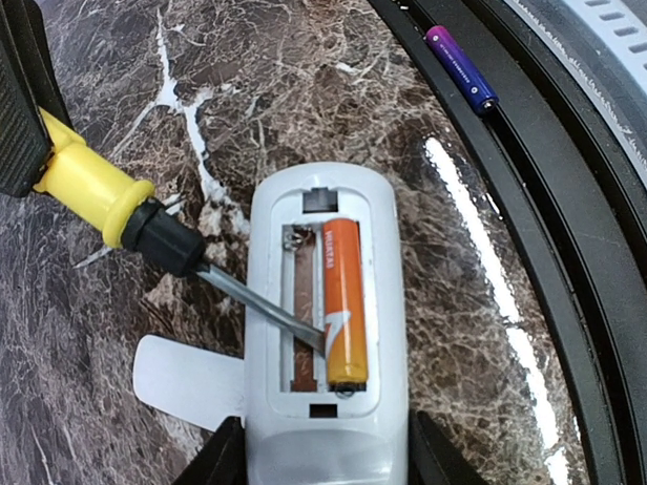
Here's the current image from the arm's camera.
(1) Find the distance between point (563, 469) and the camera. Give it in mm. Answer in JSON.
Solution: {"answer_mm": 79}
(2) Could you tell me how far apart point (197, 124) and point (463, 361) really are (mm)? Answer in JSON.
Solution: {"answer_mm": 143}
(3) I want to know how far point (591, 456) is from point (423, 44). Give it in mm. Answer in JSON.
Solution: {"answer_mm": 165}
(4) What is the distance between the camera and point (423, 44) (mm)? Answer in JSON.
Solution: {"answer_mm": 132}
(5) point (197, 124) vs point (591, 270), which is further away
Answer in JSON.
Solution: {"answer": "point (197, 124)"}
